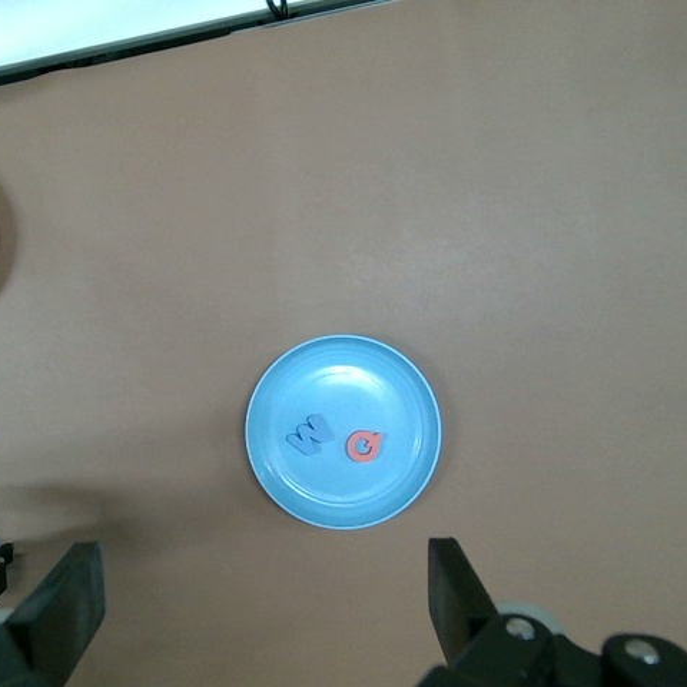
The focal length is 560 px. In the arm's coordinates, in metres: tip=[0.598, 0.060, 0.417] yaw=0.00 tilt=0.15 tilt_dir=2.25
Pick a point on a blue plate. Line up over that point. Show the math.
Blue plate: pixel (344, 415)
Where the gripper would land: (326, 401)
Offset right in the picture ≈ 0.018 m
Offset up in the picture ≈ -0.016 m
Picture right, in the arm's axes = (cos(yaw), sin(yaw)) = (cos(0.00), sin(0.00)) = (1.000, 0.000)
Picture up, in the arm's axes = (-sin(yaw), cos(yaw)) = (0.000, 1.000)
Move = offset right × picture right + offset up × picture up = 0.018 × (1.000, 0.000) + (-0.016) × (0.000, 1.000) = (0.018, -0.016) m
Goal = tip + move = (0.598, 0.060) + (0.018, -0.016) = (0.616, 0.044) m
Length of the move = √(0.018² + (-0.016)²) = 0.024 m
Lined up already (within 0.02 m)? 0.024 ≥ 0.02, so no
